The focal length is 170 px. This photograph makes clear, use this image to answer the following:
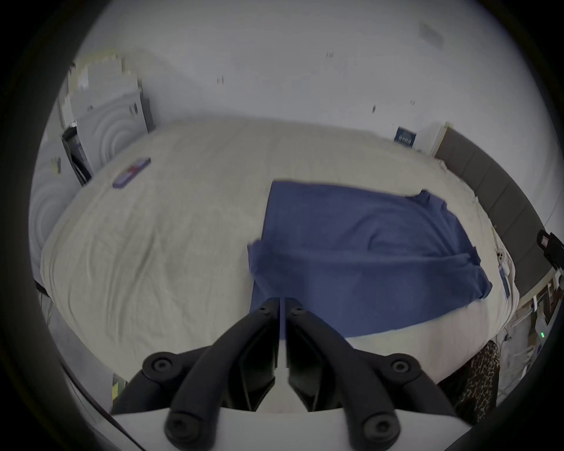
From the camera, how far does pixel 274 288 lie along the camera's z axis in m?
0.23

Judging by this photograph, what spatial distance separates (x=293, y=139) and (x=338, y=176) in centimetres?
28.0

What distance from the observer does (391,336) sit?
7.25 inches

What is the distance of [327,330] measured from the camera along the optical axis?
0.07 metres

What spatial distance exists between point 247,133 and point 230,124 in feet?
0.69

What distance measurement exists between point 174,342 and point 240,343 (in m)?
0.20

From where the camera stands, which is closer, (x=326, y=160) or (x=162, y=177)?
(x=162, y=177)

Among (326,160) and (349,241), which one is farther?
(326,160)

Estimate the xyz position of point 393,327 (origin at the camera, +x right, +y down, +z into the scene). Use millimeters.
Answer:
(176, 162, 193)

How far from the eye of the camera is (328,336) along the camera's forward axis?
64 mm

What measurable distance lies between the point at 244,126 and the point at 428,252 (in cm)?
85.4

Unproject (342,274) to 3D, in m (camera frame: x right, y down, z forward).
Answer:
(0.096, 0.078, 0.250)

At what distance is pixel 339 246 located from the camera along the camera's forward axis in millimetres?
284

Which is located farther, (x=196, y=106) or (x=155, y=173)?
(x=196, y=106)

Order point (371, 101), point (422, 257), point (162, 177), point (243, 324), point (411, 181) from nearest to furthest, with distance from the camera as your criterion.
1. point (243, 324)
2. point (422, 257)
3. point (162, 177)
4. point (411, 181)
5. point (371, 101)

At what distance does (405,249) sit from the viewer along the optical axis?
0.957 feet

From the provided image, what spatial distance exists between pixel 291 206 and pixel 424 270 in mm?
319

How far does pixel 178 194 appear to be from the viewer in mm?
341

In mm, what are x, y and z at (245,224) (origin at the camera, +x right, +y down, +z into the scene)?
(-69, -2, 300)

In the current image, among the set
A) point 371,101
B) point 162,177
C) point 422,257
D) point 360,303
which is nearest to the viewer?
point 360,303

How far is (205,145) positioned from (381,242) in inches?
24.81

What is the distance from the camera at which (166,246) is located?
0.25m

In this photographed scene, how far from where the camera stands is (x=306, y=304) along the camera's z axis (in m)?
0.22
